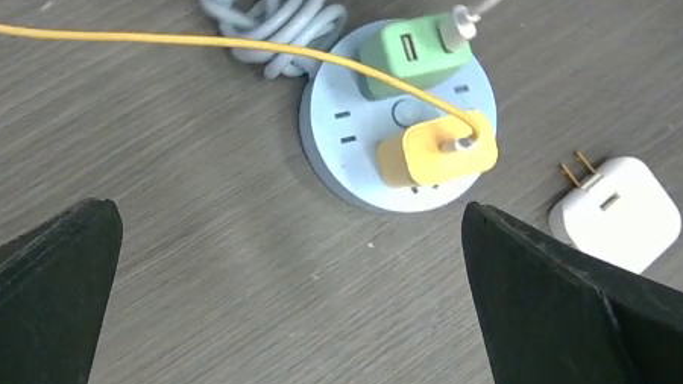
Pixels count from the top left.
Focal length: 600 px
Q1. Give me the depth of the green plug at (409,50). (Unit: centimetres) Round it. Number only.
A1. 27

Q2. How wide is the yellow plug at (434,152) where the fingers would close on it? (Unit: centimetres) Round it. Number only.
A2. 3

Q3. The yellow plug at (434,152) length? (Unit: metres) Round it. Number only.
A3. 0.06

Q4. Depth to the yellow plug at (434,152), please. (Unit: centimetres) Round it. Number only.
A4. 27

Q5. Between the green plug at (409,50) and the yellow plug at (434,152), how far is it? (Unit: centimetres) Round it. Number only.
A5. 5

